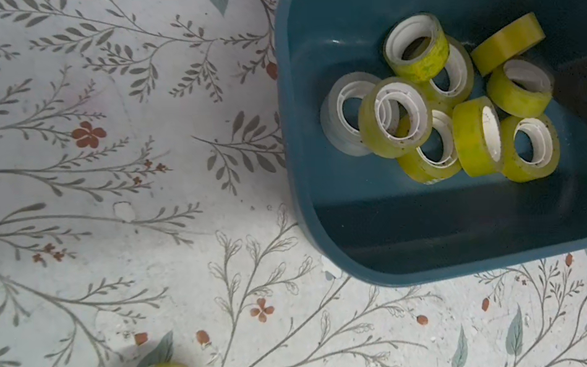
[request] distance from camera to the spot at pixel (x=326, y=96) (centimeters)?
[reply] Roughly 26.2 cm.
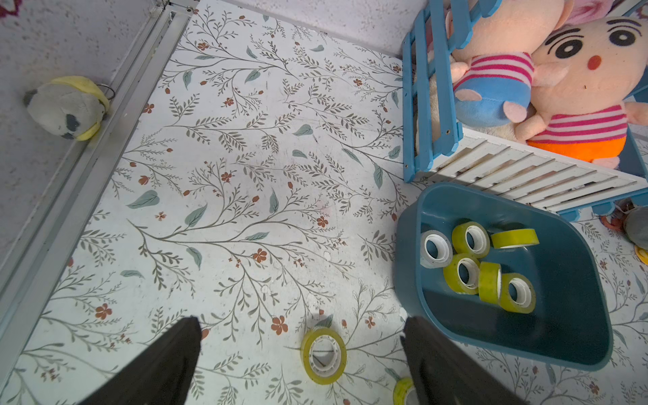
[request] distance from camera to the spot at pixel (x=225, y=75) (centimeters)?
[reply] Roughly 34.3 cm.
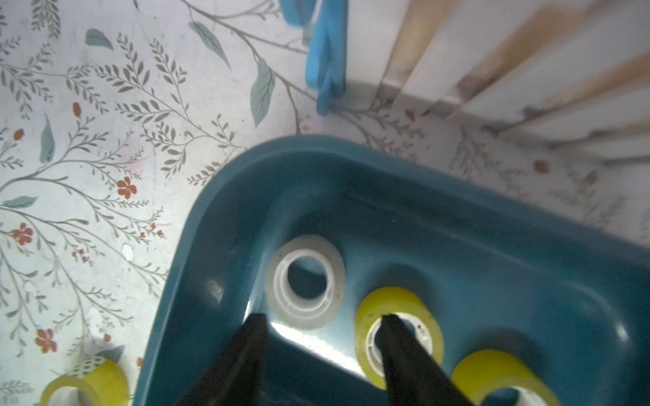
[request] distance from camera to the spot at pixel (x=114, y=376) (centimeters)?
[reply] Roughly 16.2 cm.
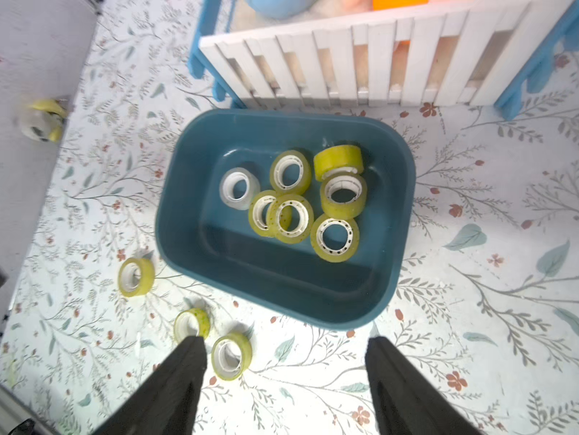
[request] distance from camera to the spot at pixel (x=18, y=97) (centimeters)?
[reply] Roughly 46.1 cm.
